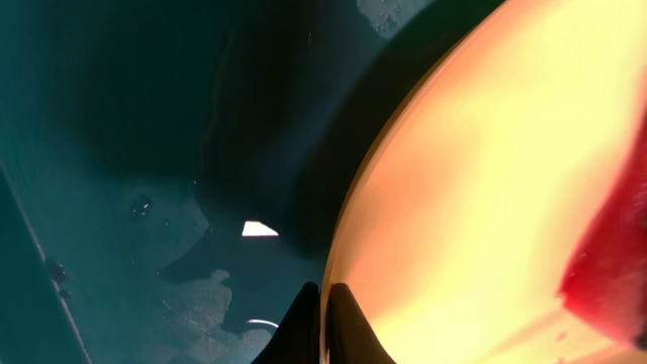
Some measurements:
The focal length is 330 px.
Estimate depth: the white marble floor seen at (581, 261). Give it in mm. Not found
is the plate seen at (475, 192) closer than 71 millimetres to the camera No
